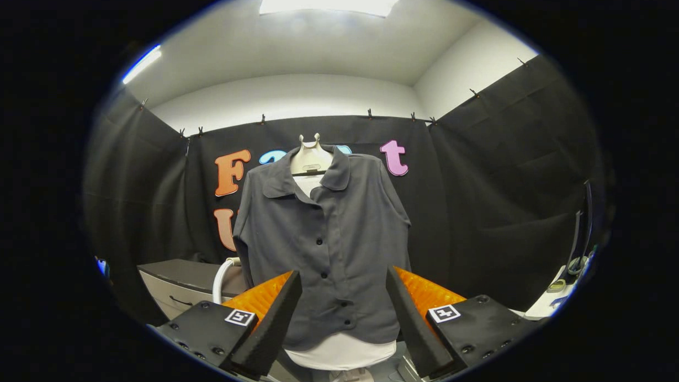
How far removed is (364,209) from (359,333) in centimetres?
40.4

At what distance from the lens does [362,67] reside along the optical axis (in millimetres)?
1996

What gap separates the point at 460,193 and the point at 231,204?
1.597 metres

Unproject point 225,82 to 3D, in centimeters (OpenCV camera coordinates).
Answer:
(-167.6, -184.8, 175.6)

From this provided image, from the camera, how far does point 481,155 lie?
0.959 m

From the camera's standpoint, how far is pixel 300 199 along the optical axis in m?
0.438

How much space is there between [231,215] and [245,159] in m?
0.432

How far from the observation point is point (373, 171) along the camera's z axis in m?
0.510

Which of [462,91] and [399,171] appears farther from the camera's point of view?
[462,91]

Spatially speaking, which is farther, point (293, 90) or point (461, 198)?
point (293, 90)

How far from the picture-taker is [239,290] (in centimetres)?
37.7

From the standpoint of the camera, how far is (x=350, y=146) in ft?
4.032

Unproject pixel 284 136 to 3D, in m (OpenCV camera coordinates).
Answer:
(-0.406, -0.459, 1.228)

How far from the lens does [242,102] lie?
67.24 inches

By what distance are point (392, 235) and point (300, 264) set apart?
9.56 inches

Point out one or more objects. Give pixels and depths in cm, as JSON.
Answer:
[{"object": "pale mannequin torso", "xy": [311, 158], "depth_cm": 52.2}, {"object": "white hose", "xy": [218, 281], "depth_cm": 37.0}, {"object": "dark grey button-up shirt", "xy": [325, 240], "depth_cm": 42.5}]

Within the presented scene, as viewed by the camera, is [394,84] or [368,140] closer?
[368,140]

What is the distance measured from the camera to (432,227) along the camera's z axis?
1.121m
